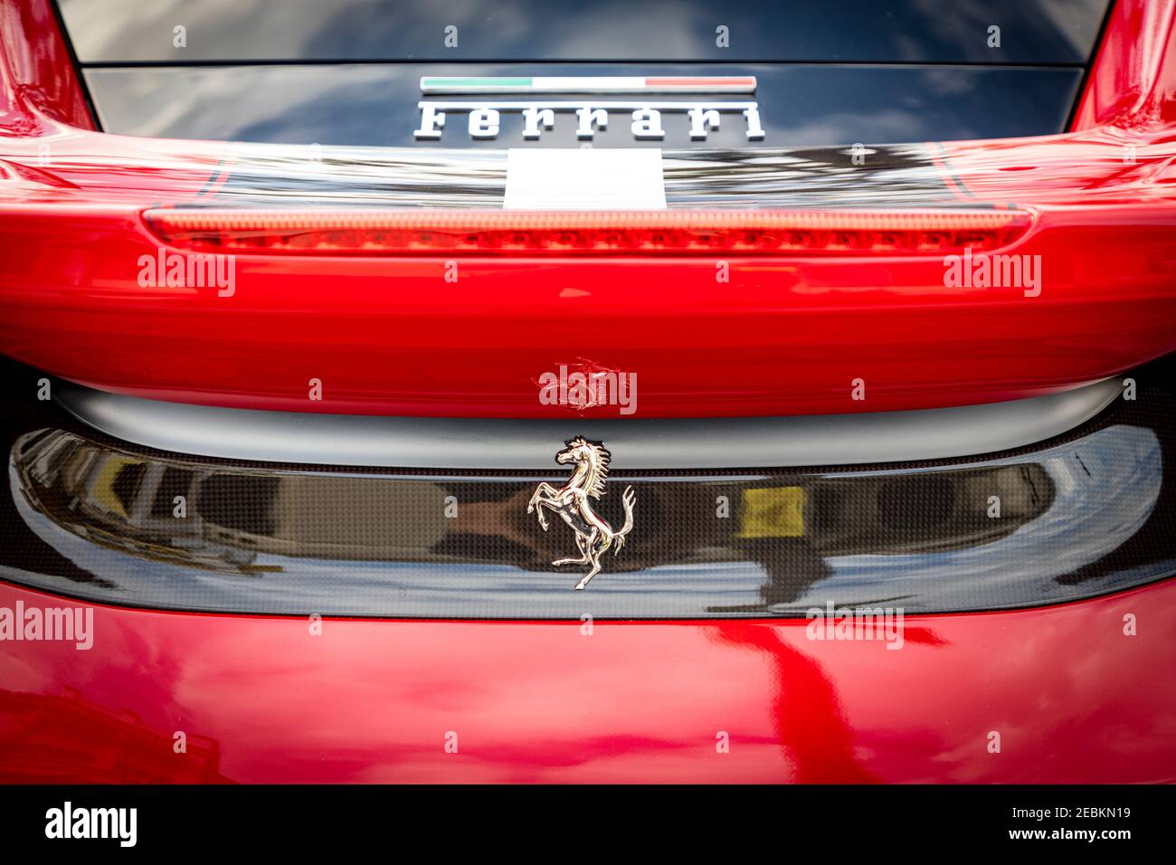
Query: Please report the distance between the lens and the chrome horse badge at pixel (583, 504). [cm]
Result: About 105.5cm.
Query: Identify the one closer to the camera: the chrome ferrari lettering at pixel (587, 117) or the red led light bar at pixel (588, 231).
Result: The red led light bar.
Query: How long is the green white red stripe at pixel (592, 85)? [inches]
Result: About 9.0in.
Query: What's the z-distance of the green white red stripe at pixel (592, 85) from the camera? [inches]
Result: About 45.2in.
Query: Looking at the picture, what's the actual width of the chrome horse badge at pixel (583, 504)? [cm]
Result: About 7.0cm.
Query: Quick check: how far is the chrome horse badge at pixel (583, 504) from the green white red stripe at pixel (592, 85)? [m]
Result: About 0.299m.
